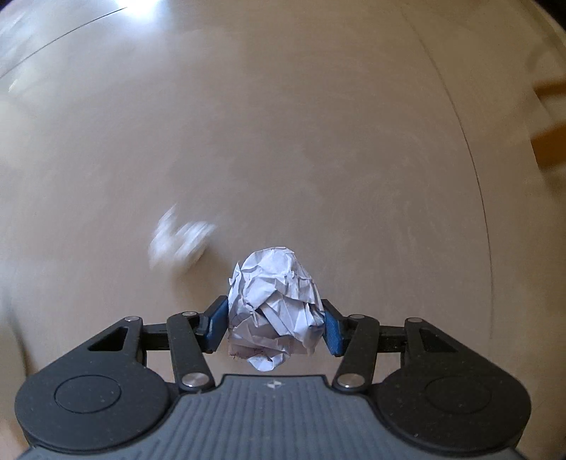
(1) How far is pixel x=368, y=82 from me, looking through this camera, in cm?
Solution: Approximately 19.9 cm.
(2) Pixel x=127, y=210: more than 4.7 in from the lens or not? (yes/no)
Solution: yes
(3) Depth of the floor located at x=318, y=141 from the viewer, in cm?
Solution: Roughly 18.9 cm from the viewpoint.
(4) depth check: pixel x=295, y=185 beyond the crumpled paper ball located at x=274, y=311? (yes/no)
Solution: yes
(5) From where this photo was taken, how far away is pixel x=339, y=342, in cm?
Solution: Close to 9.0 cm.
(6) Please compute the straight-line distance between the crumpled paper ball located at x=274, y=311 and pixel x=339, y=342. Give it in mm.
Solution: Around 30 mm.
